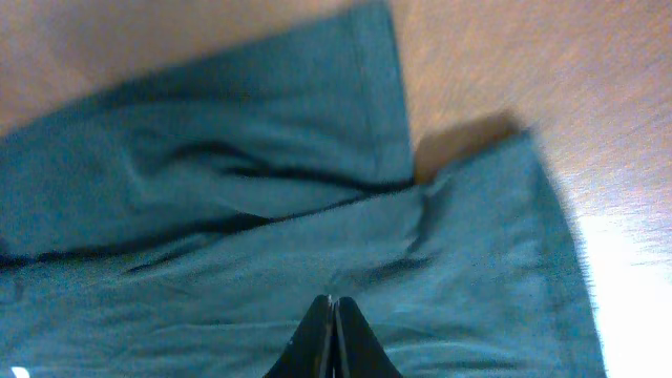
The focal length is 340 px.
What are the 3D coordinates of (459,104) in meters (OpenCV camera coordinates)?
(0.080, -0.053, 0.216)

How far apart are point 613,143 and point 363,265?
17.0cm

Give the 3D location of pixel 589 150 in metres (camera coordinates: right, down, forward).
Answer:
(0.153, -0.022, 0.201)

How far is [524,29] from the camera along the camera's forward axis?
0.20 meters

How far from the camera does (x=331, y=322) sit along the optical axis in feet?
0.26

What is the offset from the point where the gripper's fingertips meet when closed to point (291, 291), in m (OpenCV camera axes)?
(-0.032, 0.045, 0.166)

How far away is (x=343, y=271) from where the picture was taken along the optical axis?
24.8cm

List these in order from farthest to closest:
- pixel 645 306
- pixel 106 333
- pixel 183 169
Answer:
1. pixel 106 333
2. pixel 183 169
3. pixel 645 306

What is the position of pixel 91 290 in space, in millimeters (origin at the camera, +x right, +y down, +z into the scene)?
(-223, 95, 313)

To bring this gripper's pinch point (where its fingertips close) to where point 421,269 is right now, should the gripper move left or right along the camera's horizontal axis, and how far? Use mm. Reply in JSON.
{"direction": "right", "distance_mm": 61}

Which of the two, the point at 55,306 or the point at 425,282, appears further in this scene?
the point at 55,306

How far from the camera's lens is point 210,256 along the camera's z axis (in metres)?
0.28

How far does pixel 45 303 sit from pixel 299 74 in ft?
1.10

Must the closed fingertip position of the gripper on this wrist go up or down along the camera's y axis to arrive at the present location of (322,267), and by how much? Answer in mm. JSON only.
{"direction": "down", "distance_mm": 24}

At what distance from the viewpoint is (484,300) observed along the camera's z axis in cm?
22.5

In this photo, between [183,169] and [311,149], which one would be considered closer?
[311,149]

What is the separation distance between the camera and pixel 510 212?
0.707ft

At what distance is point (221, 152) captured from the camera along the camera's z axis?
0.26m

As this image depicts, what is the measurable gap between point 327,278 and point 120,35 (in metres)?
0.26

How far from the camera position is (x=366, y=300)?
0.25 m

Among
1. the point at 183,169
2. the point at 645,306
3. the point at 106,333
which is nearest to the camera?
the point at 645,306

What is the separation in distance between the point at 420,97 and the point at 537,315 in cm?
16.0

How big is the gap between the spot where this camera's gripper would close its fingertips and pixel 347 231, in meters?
0.15

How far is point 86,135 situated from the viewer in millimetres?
295

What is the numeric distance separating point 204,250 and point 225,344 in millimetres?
81

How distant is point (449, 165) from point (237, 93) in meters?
0.16

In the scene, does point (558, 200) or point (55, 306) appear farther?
point (55, 306)
